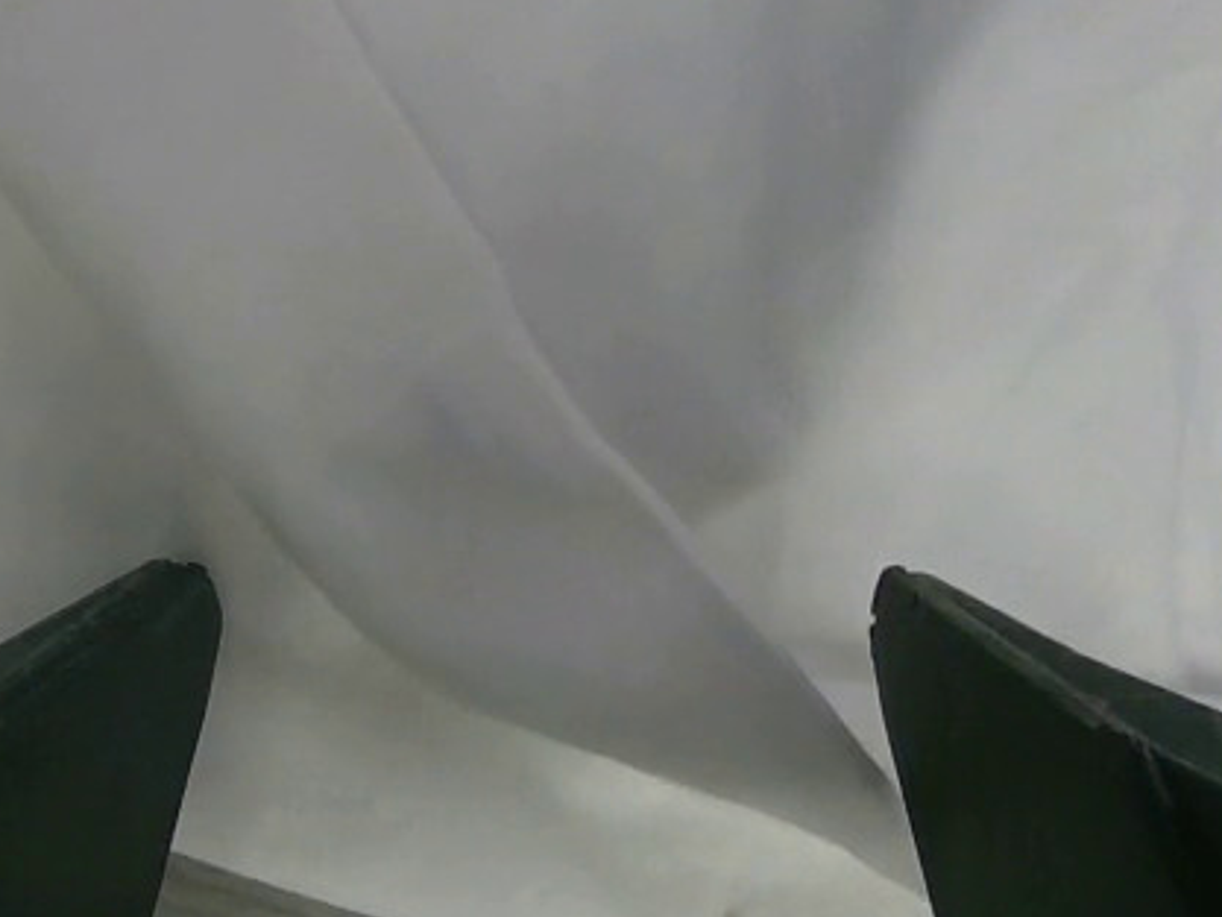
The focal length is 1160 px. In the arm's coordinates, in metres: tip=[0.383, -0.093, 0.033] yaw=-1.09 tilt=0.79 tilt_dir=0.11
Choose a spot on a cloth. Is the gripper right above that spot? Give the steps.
Cloth: at (546, 209)
Where the gripper would land: (498, 572)
Error right in the picture ≈ 0.008 m
Error up in the picture ≈ 0.051 m
Picture right, in the arm's axes = (cos(yaw), sin(yaw)) = (cos(-1.09), sin(-1.09)) = (0.462, -0.887)
Picture up, in the arm's axes = (-sin(yaw), cos(yaw)) = (0.887, 0.462)
Move = error right × picture right + error up × picture up = 0.008 × (0.462, -0.887) + 0.051 × (0.887, 0.462) = (0.049, 0.016) m
New position = tip + move = (0.383, -0.093) + (0.049, 0.016) = (0.432, -0.077) m
Distance to move = √(0.049² + 0.016²) = 0.052 m
Lined up (within 0.02 m)? 0.052 ≥ 0.02, so no
